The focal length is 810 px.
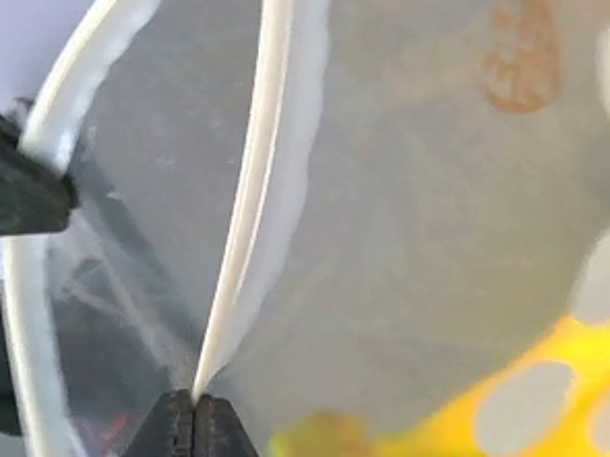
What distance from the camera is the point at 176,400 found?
132mm

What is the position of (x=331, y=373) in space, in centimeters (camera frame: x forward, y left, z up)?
(46.0, -1.5, -8.3)

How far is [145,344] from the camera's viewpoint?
1.892ft

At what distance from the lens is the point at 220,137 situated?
0.554m

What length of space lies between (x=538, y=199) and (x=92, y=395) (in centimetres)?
34.9

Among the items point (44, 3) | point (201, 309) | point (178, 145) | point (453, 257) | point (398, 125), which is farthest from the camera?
point (44, 3)

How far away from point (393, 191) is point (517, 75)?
85 mm

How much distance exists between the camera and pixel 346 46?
48.9cm

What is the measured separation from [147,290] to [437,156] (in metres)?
0.248

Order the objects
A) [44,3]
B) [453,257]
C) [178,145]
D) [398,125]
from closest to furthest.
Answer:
[453,257], [398,125], [178,145], [44,3]

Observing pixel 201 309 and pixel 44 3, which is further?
pixel 44 3

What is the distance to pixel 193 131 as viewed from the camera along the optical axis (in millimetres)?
574

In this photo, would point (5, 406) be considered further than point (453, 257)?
Yes

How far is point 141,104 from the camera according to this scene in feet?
2.041

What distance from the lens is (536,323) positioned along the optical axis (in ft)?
1.271

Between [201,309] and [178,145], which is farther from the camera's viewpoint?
[178,145]

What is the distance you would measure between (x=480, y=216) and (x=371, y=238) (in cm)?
6.6

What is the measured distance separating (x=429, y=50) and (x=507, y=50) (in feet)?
0.151

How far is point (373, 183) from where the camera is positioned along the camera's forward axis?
0.461 metres

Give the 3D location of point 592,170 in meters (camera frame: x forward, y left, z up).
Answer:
(0.382, -0.127, 0.025)

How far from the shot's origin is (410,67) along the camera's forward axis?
18.02 inches

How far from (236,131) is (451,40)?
0.527ft

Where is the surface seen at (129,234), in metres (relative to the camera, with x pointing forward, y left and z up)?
(0.609, 0.134, -0.005)
